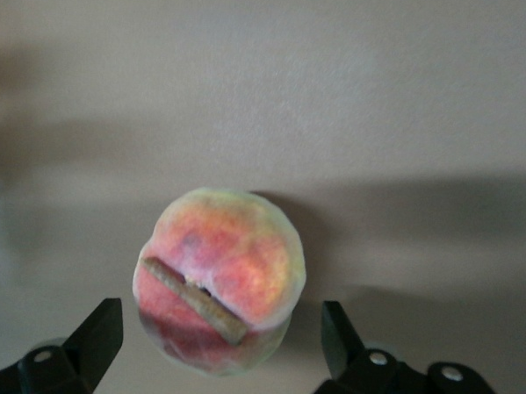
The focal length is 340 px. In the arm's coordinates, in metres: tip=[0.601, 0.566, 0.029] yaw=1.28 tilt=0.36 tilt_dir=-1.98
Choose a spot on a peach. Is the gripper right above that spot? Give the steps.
Peach: at (220, 273)
Where the gripper would land: (224, 308)
Offset right in the image ≈ 0.009 m
Offset up in the image ≈ 0.026 m
Image right, in the arm's axes = (cos(yaw), sin(yaw)) = (cos(1.28), sin(1.28)) = (0.287, 0.958)
Image up, in the arm's axes = (-sin(yaw), cos(yaw)) = (-0.958, 0.287)
Move = offset right * image right + offset up * image up = 0.009 * (0.287, 0.958) + 0.026 * (-0.958, 0.287) = (-0.022, 0.016) m
New position = tip + move = (0.601, 0.566) + (-0.022, 0.016) = (0.579, 0.582) m
Distance to move = sqrt((-0.022)^2 + 0.016^2) = 0.027 m
Lined up (within 0.02 m)? 0.027 >= 0.02, so no
